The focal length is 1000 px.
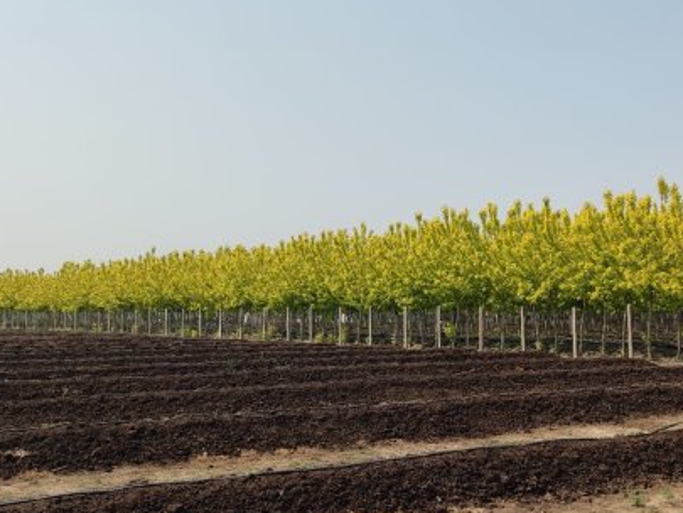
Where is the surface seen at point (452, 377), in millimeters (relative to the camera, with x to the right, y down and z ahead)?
(2521, 2738, 22373)

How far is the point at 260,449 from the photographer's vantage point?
13.7 m

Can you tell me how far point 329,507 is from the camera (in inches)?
386

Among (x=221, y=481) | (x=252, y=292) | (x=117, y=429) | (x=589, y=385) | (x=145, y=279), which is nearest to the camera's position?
(x=221, y=481)

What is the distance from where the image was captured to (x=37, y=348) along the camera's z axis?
41.6m

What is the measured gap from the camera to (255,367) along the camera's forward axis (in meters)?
27.4

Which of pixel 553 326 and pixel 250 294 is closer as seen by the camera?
pixel 553 326

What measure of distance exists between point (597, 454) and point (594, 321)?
36.8 m

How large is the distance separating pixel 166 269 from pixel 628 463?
61805 mm

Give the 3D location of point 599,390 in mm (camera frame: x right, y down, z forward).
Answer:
(4833, 2515, 18264)

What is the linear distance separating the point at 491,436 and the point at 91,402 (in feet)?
24.0

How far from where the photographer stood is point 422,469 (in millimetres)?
10779

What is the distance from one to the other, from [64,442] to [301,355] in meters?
20.0

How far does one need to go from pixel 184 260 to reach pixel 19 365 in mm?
41791

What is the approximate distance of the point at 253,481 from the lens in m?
10.1

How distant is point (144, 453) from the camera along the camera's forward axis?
13370mm

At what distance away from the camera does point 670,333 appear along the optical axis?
149ft

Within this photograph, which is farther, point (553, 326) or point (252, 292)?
point (252, 292)

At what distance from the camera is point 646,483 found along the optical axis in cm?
1133

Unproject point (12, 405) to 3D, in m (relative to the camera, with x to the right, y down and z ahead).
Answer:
(-5.60, 2.58, 17.60)

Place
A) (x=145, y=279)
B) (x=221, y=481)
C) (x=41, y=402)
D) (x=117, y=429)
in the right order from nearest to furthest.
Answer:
(x=221, y=481) → (x=117, y=429) → (x=41, y=402) → (x=145, y=279)

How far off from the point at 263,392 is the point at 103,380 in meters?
5.22

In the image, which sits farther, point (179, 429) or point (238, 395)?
point (238, 395)
